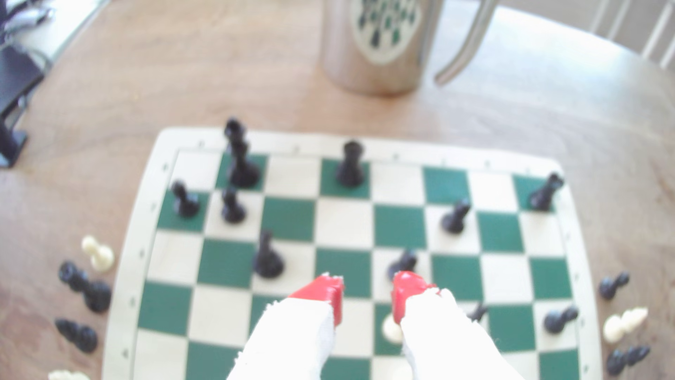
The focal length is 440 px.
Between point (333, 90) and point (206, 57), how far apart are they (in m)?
0.135

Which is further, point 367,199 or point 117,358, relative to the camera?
point 367,199

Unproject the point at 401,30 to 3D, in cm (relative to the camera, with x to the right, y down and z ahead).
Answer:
(3.7, -13.2, 31.7)

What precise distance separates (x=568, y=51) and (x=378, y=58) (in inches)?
11.85

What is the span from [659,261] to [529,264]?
16.0 cm

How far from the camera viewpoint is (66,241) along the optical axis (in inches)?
10.17

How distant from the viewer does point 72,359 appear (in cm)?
21.1

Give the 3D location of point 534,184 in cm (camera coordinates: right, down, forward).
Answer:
(14.8, -1.2, 33.1)

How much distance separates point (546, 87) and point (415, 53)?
0.566 feet

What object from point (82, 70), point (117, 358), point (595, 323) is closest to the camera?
point (117, 358)

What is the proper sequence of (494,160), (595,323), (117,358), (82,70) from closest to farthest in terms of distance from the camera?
(117,358)
(595,323)
(494,160)
(82,70)

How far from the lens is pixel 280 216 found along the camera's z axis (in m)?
0.292

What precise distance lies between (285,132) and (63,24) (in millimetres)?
419

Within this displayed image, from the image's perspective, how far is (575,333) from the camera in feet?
0.852

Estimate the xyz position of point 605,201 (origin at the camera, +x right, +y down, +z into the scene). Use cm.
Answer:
(22.8, 0.2, 33.3)

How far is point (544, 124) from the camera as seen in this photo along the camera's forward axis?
14.85 inches

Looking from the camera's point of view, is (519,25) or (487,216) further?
(519,25)

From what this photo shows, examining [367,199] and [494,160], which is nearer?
[367,199]

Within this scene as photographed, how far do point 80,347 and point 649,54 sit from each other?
8.220ft

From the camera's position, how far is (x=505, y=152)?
0.348 metres

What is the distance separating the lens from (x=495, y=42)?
17.63 inches

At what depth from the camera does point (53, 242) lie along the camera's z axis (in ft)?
0.837

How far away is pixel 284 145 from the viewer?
0.328 metres
